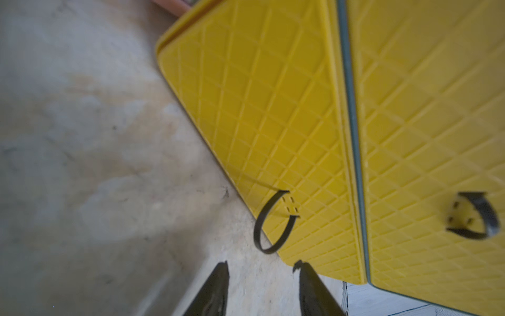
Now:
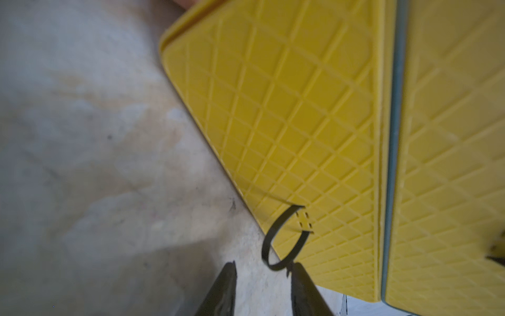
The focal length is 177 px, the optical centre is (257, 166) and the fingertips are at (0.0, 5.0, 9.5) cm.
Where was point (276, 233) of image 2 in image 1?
[265, 218]
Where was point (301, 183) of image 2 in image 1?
[284, 168]
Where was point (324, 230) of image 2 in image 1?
[308, 213]
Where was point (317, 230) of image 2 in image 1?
[303, 214]
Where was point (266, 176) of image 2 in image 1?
[253, 163]
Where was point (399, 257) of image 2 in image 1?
[375, 235]
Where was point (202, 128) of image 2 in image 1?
[195, 121]
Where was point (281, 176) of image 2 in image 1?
[266, 162]
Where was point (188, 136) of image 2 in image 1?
[183, 128]
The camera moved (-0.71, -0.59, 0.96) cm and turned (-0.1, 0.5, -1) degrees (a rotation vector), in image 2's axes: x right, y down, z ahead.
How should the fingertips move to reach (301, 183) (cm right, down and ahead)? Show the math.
Same point in image 1: (284, 168)
Lens distortion: small
Without the rotation = (284, 168) rotated by (0.1, -0.5, 1) degrees = (282, 168)
Disparity in x = 282 − 301 = -19 px
Pixels from centre = 282 − 257 = 25 px
Depth = (focal length × move right − pixels from centre × move ahead) / disparity = (177 × (-0.71) − 25 × 0.96) / (-19) = (-125.67 − 24) / (-19) = -149.67 / (-19) = 7.9 cm
Right of the camera = (x − centre x) × depth / focal length = (301 − 257) × 7.9 / 177 = 2.0 cm
Down from the camera = (y − centre y) × depth / focal length = (183 − 166) × 7.9 / 177 = 0.8 cm
Offset = (right, down, depth) − fingertips = (2.0, 0.8, 7.9) − (0.0, 5.0, 9.5) = (2.0, -4.2, -1.6) cm
Between the fingers? no
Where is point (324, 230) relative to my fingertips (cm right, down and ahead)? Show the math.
Same point in image 1: (308, 213)
Lens distortion: small
Without the rotation = (308, 213) rotated by (0.1, -0.5, 1) degrees = (305, 213)
Disparity in x = 305 − 324 = -19 px
Pixels from centre = 305 − 257 = 48 px
Depth = (focal length × move right − pixels from centre × move ahead) / disparity = (177 × (-0.71) − 48 × 0.96) / (-19) = (-125.67 − 46.08) / (-19) = -171.75 / (-19) = 9.0 cm
Right of the camera ≈ 3.4 cm
Down from the camera ≈ 3.0 cm
Offset = (right, down, depth) − fingertips = (3.4, 3.0, 9.0) − (0.0, 5.0, 9.5) = (3.4, -2.0, -0.5) cm
Between the fingers? no
